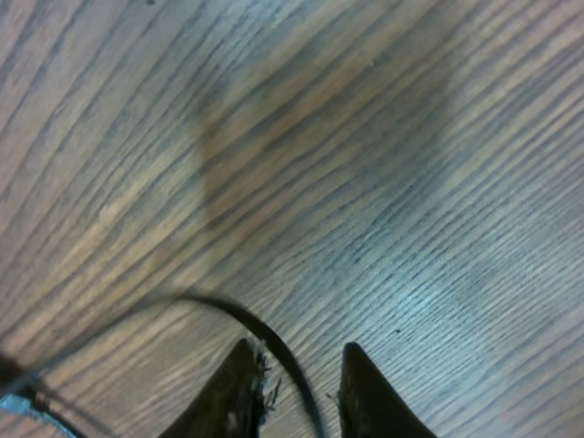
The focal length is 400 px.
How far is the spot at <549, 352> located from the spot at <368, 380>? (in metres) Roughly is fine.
About 0.14 metres.
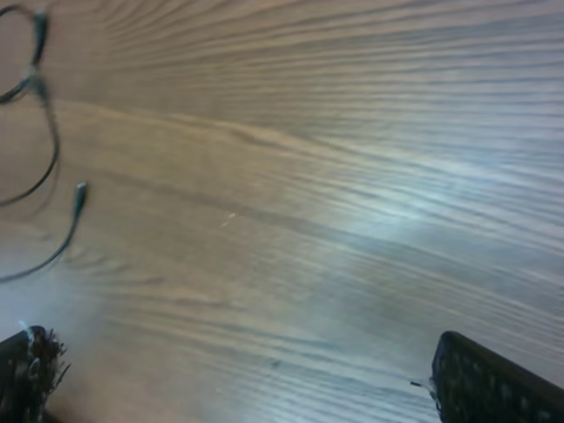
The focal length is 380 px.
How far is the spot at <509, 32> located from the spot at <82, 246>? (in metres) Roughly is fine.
About 0.45 metres.
